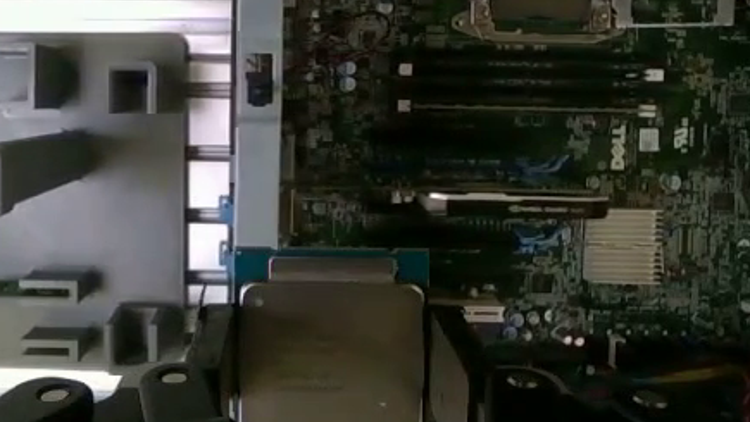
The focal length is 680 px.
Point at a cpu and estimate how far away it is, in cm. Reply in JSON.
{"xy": [331, 371], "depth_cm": 15.8}
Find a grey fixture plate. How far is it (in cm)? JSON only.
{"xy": [9, 200], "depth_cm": 29.6}
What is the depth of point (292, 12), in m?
0.39
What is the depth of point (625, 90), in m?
0.40
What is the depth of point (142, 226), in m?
0.43
